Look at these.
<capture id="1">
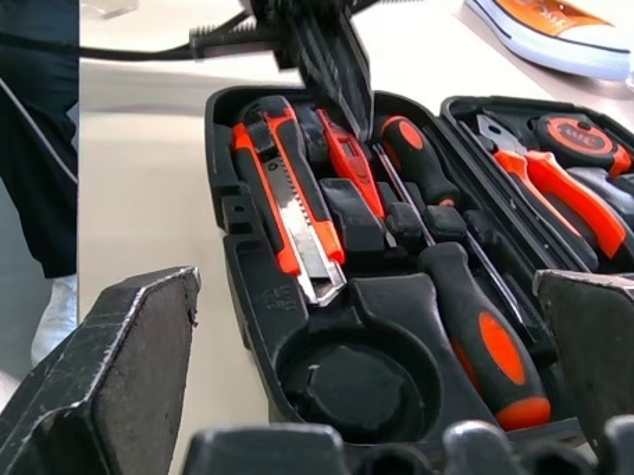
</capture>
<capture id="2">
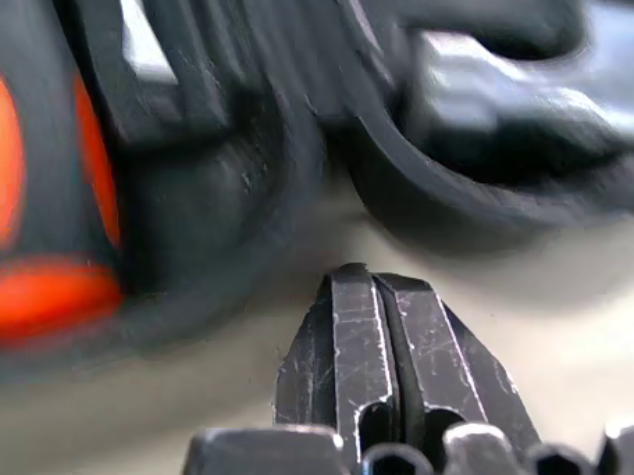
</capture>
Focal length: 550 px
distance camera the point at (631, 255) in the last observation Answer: 5 inches
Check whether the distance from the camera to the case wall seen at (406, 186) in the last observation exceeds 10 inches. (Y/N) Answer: N
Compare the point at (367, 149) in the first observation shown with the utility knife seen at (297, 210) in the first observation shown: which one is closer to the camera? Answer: The utility knife seen at (297, 210) in the first observation shown
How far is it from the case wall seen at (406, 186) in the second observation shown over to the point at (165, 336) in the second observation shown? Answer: 2 inches
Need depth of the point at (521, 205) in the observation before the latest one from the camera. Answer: 11 inches
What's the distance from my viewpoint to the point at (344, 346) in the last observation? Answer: 3 inches
